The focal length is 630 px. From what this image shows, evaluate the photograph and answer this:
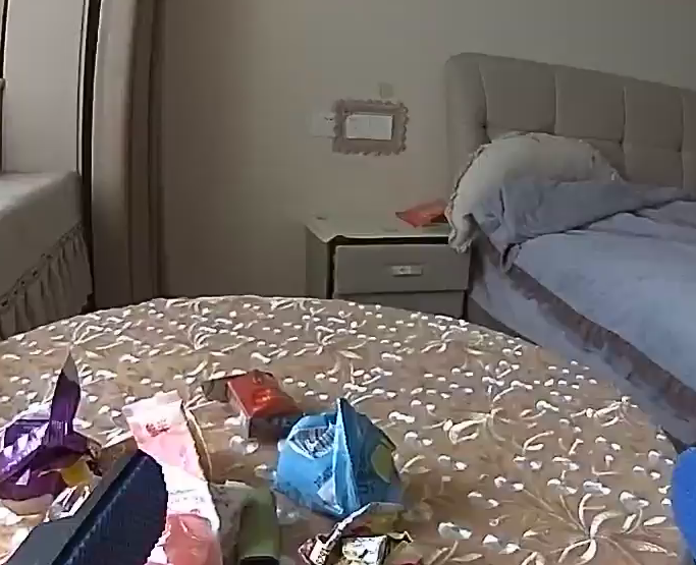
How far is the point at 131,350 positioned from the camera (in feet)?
2.308

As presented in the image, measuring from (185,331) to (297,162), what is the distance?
1482 mm

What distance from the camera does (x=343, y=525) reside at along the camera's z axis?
0.329 meters

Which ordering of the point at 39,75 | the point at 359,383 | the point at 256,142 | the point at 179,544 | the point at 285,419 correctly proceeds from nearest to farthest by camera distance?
1. the point at 179,544
2. the point at 285,419
3. the point at 359,383
4. the point at 39,75
5. the point at 256,142

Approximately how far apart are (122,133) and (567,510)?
1494 mm

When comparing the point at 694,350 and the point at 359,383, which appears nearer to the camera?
the point at 359,383

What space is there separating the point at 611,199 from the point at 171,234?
1.496m

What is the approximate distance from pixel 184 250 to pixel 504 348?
1605mm

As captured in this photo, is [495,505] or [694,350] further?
[694,350]

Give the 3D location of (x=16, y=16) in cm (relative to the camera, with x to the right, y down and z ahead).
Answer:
(-94.9, -73.4, 147.3)

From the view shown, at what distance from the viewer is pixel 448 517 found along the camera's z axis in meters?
0.425

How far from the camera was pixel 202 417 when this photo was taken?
22.10 inches

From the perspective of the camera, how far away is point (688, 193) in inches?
85.44

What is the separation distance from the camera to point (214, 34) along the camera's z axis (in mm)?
1980

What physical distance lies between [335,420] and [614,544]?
0.711ft

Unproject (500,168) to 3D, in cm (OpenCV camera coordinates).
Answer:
(48.3, -36.5, 193.8)

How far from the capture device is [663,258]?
4.803ft

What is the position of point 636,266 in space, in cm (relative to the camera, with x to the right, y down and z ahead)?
(69.0, -4.0, 139.9)

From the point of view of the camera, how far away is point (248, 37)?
201.3 centimetres

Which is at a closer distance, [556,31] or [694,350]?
[694,350]

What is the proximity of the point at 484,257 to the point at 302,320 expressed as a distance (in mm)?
1218

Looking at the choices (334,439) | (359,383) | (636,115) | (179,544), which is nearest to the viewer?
(179,544)

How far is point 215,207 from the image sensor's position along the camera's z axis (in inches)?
84.61
